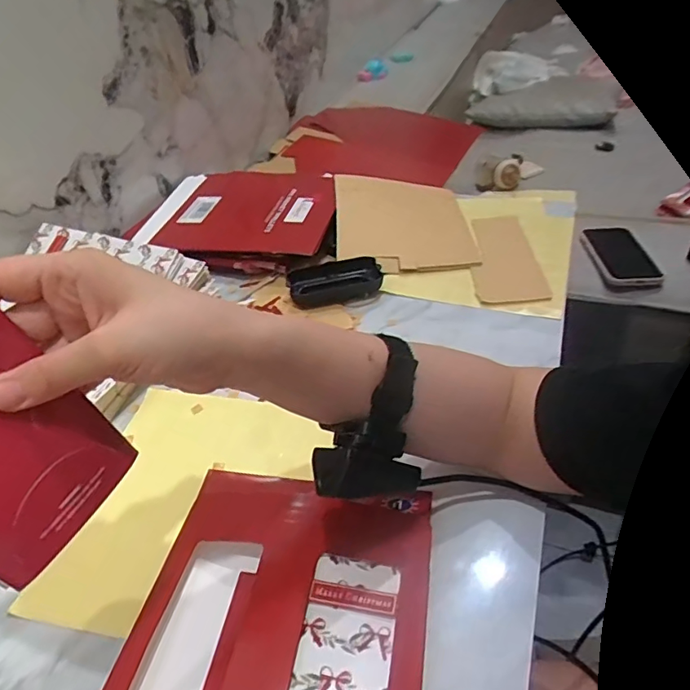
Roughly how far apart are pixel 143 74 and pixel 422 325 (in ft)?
1.749

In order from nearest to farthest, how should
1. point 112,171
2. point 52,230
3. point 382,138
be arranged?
1. point 52,230
2. point 112,171
3. point 382,138

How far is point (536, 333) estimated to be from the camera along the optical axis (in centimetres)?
54.7

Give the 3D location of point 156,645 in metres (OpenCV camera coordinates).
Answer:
(-0.129, 0.205, 0.355)

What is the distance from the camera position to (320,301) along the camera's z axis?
0.606 meters

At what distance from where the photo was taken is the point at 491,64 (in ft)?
5.782

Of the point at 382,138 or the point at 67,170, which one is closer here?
the point at 67,170

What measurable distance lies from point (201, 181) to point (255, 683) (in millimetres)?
710

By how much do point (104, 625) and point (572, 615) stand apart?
0.824m

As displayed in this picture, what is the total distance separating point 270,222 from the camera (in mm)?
702

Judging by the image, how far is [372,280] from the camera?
609mm

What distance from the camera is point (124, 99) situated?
0.703 meters

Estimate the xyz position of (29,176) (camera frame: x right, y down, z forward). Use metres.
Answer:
(-0.364, -0.194, 0.601)

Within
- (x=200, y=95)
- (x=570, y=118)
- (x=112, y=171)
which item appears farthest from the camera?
(x=570, y=118)

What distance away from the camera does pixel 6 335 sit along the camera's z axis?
249 millimetres

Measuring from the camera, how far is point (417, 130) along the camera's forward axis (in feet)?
3.723

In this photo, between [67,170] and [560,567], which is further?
[560,567]

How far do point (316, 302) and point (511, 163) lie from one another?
907 mm

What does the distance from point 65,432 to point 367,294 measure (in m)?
0.401

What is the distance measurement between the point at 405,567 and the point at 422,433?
9.3cm

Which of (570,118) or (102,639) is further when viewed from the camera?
(570,118)

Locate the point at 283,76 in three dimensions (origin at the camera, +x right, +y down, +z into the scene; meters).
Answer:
(-0.131, -0.570, 1.103)

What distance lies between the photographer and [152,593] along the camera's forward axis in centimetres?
38.1
